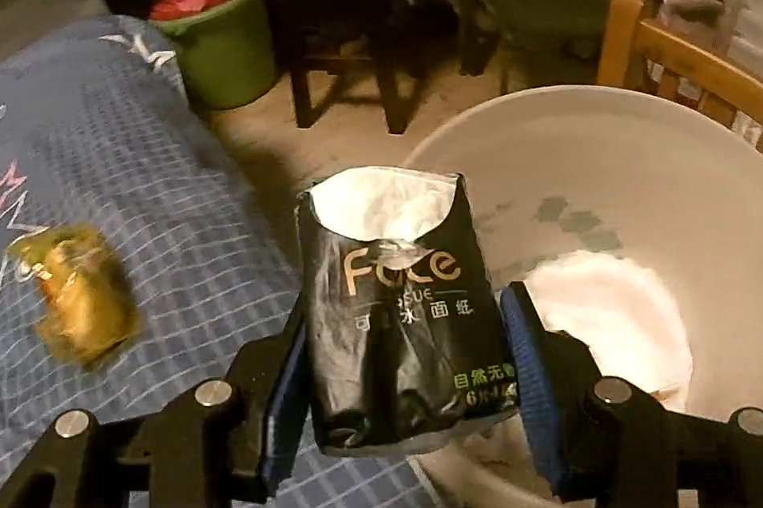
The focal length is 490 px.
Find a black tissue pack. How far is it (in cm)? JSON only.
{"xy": [395, 293], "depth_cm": 10.2}
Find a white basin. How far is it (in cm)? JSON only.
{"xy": [730, 174], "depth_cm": 26.1}
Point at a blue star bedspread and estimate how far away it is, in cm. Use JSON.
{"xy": [10, 213], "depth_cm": 30.7}
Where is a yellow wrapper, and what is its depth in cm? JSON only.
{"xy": [79, 293], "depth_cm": 21.5}
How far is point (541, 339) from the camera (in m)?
0.094
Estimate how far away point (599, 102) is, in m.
0.296
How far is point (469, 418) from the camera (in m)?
0.092
